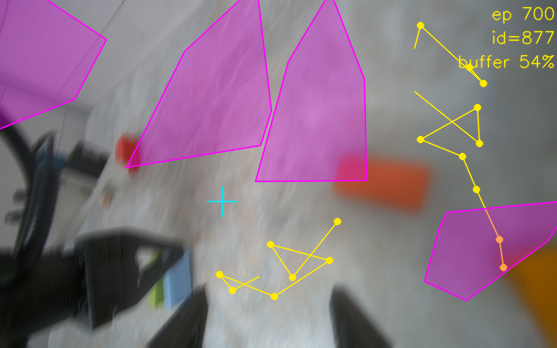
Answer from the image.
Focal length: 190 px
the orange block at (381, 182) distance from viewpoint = 14.5 centimeters
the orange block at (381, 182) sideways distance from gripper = Right: 8.6 centimeters
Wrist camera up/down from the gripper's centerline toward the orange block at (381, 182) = Up
